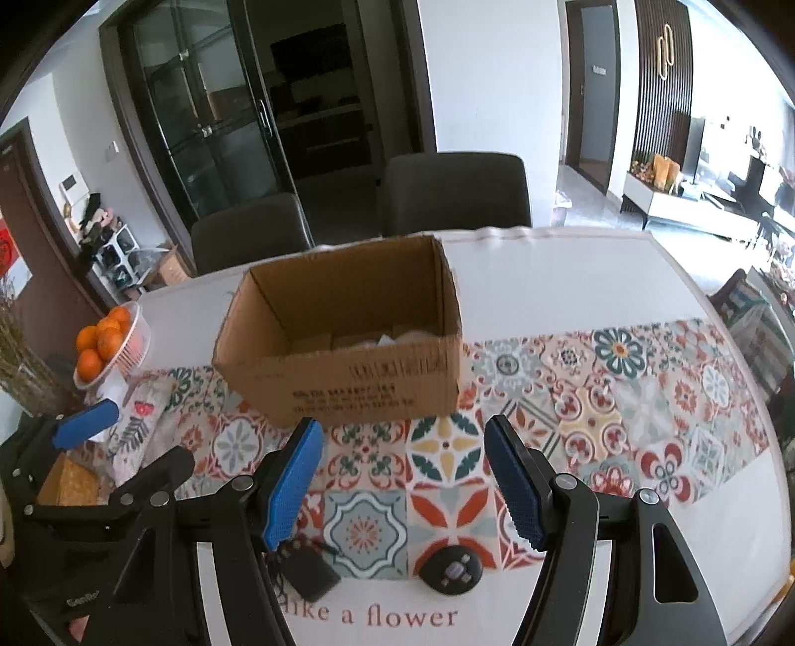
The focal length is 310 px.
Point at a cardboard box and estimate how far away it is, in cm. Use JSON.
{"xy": [296, 317], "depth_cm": 41.2}
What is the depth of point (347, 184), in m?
2.737
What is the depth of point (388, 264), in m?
0.350
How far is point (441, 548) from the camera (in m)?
0.241
